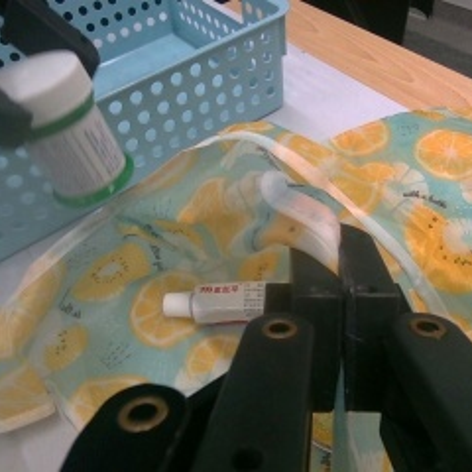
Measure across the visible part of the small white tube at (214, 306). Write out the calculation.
Real size ≈ 2.1 cm
Opposite edges: (213, 283), (215, 322)
Apparent size = sqrt((215 - 213)^2 + (322 - 283)^2) = 39 px
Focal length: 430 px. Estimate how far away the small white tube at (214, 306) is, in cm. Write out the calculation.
Distance from the camera = focal length * real size / apparent size = 430 * 2.1 / 39 = 23.2 cm
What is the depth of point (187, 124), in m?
0.312
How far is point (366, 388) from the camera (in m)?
0.079
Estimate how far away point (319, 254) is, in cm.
10.0
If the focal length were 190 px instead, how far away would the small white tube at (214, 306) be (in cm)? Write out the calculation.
Distance from the camera = focal length * real size / apparent size = 190 * 2.1 / 39 = 10.2 cm
